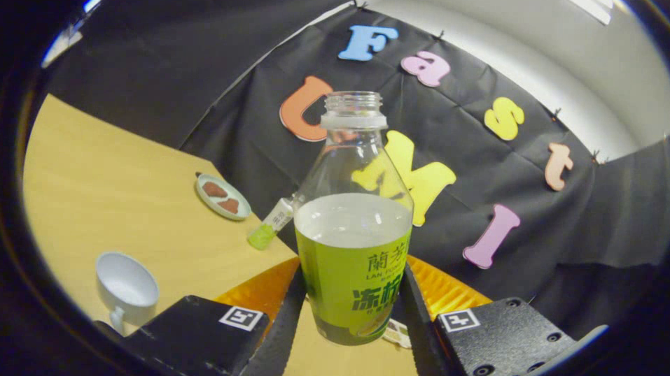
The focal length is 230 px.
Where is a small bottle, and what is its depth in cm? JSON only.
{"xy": [351, 203], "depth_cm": 9.9}
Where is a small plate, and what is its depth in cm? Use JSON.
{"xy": [205, 179], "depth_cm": 63.3}
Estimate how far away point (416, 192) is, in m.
0.801
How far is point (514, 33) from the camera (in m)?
1.105
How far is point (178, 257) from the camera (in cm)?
28.1
